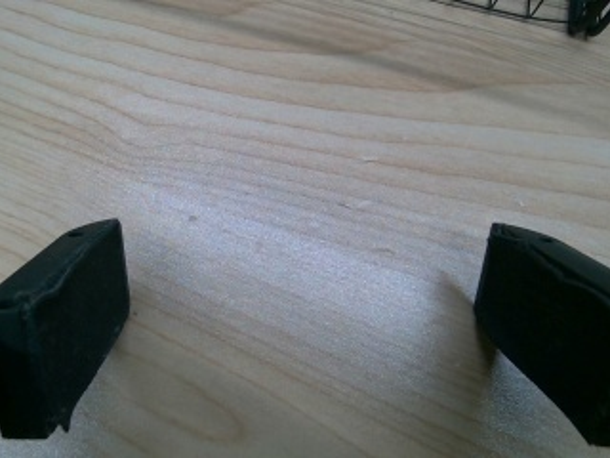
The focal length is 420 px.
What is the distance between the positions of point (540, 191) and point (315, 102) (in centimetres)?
6.9

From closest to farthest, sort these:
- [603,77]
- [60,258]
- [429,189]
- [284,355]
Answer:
[60,258]
[284,355]
[429,189]
[603,77]

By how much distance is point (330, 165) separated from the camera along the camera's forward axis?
11.9 centimetres

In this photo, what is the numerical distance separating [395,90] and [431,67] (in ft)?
0.055

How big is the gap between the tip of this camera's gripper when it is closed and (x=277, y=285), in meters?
0.014

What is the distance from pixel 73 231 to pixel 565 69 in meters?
0.156

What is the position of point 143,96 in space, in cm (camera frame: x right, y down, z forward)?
(-5.0, -4.1, 12.5)

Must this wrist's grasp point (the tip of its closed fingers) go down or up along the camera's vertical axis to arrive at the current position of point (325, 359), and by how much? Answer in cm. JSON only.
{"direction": "down", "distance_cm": 2.3}

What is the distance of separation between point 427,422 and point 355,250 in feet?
0.137

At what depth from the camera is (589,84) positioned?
0.141m

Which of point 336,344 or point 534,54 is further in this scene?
point 534,54

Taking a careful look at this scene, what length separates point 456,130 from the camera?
0.421 feet

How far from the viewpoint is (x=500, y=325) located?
8.6cm

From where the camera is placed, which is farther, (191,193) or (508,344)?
(191,193)

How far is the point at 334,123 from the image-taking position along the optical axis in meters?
0.126

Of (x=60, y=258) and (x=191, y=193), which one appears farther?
(x=191, y=193)

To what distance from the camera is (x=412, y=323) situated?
0.332 ft

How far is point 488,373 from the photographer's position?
0.320ft

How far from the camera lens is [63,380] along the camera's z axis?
6.2 centimetres

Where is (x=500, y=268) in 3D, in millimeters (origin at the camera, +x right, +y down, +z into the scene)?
(38, 8, 85)

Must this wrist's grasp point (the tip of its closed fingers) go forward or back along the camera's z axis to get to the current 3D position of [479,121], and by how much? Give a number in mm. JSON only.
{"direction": "forward", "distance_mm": 18}

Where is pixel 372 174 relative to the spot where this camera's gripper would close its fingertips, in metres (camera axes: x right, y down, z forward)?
(0.021, -0.022, 0.006)

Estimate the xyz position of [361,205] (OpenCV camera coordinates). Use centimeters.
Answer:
(1.5, -0.6, 11.4)

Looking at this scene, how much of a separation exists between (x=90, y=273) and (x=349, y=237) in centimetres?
6.3

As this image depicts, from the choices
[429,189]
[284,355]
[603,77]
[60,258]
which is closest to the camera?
[60,258]

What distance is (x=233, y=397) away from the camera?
90mm

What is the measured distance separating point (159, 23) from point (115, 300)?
0.346 ft
